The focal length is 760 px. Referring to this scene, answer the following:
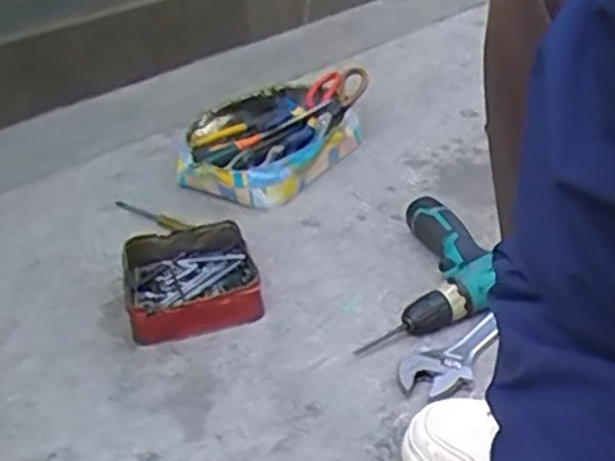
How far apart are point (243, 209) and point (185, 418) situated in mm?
368

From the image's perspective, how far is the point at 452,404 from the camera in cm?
68.9

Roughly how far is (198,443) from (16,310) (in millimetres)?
344

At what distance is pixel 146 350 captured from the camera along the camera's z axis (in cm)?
84.9

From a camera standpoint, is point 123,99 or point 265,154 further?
point 123,99

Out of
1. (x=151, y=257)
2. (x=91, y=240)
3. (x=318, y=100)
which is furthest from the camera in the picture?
(x=318, y=100)

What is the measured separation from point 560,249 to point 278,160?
0.756m

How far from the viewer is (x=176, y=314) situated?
2.767 feet

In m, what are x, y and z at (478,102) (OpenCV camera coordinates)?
(0.303, -0.227, 1.336)

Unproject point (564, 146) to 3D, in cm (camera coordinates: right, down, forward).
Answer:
(10.9, -3.6, 31.9)

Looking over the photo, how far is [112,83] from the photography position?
1.539 m

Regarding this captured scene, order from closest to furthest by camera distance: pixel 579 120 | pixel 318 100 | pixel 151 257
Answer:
1. pixel 579 120
2. pixel 151 257
3. pixel 318 100

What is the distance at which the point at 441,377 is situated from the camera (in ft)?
2.549

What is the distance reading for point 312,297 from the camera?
0.905m

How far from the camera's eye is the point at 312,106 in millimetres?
1180

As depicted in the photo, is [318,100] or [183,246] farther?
[318,100]

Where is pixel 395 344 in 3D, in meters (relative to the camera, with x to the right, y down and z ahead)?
(0.097, 0.125, 0.832)

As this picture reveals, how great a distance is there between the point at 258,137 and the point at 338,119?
0.127 metres

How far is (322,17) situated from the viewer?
5.612 feet

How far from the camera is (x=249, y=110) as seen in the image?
48.41 inches

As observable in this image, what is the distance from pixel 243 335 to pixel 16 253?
387 mm

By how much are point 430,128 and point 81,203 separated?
1.850ft

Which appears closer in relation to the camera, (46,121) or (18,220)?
(18,220)
